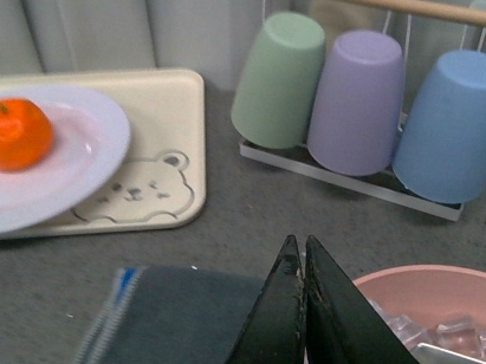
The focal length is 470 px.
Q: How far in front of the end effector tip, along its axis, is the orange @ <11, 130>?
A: around 0.312 meters
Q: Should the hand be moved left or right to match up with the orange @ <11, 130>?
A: left
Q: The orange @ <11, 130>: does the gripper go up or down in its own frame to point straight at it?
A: down
